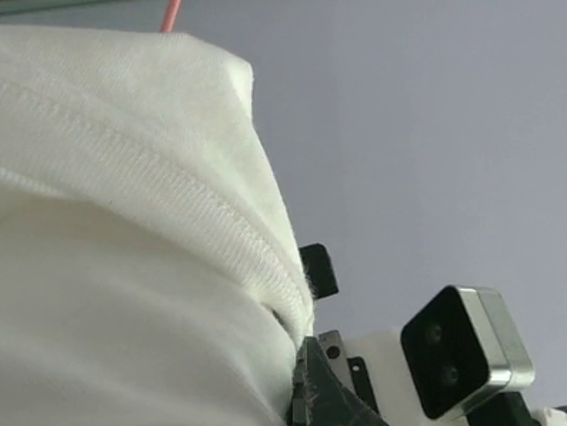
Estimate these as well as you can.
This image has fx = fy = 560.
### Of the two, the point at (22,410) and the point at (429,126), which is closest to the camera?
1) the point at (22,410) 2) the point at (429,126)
1) the point at (22,410)

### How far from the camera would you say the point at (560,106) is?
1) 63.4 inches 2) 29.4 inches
2) 29.4 inches

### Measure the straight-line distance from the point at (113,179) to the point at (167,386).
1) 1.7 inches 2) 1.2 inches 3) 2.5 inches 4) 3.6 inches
1) 1.7 inches

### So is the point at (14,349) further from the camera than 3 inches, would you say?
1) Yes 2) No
1) Yes

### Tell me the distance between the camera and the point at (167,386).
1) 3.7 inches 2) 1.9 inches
1) 3.7 inches

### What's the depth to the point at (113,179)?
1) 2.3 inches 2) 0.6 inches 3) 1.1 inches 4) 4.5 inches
4) 4.5 inches

